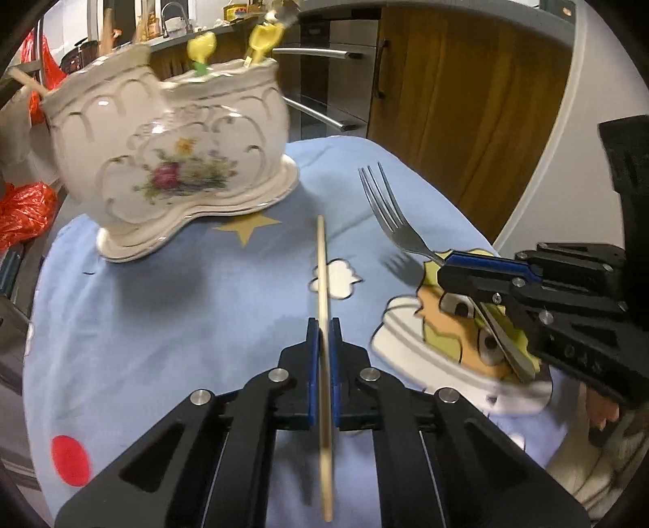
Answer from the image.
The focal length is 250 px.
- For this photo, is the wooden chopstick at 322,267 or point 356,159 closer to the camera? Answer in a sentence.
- Between point 356,159 and the wooden chopstick at 322,267, the nearer to the camera turns out to be the wooden chopstick at 322,267.
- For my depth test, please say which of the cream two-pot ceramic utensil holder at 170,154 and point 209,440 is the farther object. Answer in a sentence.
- Between the cream two-pot ceramic utensil holder at 170,154 and point 209,440, the more distant from the lens is the cream two-pot ceramic utensil holder at 170,154.
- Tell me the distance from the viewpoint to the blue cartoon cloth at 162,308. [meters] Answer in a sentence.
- Relative to the camera, the blue cartoon cloth at 162,308 sits at a depth of 0.136 m.
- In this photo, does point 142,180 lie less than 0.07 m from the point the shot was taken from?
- no
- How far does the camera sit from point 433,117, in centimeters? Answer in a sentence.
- Point 433,117 is at a depth of 38.4 cm.
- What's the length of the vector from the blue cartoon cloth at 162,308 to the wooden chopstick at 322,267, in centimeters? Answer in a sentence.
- Taking depth into account, the blue cartoon cloth at 162,308 and the wooden chopstick at 322,267 are 10.9 cm apart.
